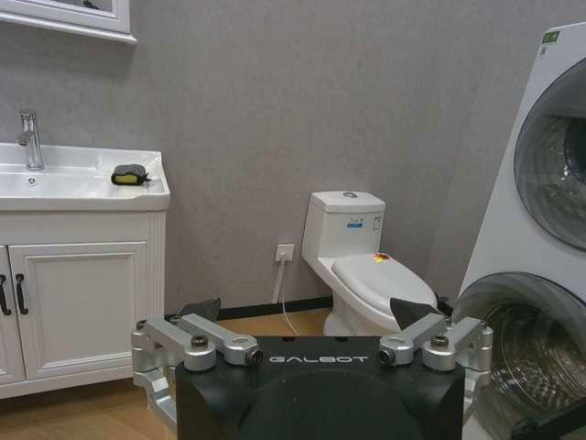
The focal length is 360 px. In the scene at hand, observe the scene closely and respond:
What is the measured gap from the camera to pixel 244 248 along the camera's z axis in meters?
1.689

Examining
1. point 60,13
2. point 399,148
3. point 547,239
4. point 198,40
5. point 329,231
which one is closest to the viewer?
point 547,239

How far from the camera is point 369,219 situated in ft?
5.467

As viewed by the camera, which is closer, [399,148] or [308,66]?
[308,66]

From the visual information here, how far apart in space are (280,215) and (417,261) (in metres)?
0.969

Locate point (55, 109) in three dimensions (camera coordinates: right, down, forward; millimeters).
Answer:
(-801, -387, 1218)

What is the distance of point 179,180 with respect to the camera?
4.799 feet

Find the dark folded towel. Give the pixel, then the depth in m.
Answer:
[130, 174], 1.146 m

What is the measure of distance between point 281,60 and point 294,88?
12.0 cm

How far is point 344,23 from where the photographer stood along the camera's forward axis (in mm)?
1485

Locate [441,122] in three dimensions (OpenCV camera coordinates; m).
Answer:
(0.791, -0.519, 1.851)

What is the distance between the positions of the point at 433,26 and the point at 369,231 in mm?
991

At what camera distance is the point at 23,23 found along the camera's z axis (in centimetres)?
102.3

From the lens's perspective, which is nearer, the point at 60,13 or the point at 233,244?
the point at 60,13

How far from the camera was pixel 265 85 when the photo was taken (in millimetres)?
1456

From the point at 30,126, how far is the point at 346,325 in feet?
4.521

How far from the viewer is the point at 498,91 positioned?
1.774 meters

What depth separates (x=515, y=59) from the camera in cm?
169.8
